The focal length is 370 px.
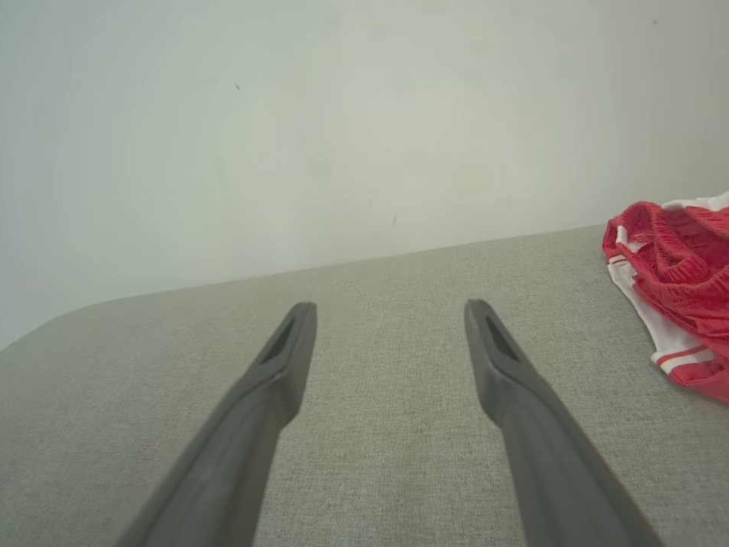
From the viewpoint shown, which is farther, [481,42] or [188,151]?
[188,151]

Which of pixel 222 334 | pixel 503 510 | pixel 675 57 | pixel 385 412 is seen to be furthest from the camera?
pixel 675 57

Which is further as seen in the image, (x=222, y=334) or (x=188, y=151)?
(x=188, y=151)

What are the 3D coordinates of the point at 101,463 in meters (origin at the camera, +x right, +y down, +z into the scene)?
(-0.187, 0.135, 0.269)

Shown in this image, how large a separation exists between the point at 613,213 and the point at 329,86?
469mm

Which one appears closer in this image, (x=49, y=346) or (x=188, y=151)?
(x=49, y=346)

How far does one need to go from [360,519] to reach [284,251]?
0.56 m

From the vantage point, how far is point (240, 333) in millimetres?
375

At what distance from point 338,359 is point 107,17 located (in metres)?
0.66

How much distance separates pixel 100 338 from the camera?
1.503ft

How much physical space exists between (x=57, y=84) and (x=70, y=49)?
2.66 inches

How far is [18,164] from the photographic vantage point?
0.76 metres

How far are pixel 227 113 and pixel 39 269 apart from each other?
59.3cm

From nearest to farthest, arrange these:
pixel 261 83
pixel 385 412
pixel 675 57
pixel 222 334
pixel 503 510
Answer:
pixel 503 510 < pixel 385 412 < pixel 222 334 < pixel 675 57 < pixel 261 83

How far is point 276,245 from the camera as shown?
0.70m

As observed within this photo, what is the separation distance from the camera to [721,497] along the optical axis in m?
0.14

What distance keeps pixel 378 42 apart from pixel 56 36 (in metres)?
0.52

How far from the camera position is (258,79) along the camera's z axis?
59.3cm

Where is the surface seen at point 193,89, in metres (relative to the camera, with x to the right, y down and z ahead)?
(-0.262, -0.283, 0.622)

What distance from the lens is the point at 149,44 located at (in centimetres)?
61.2

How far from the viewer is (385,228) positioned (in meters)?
0.64

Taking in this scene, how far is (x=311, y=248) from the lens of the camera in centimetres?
68.8

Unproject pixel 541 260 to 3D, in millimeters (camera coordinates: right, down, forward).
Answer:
(177, -13, 359)
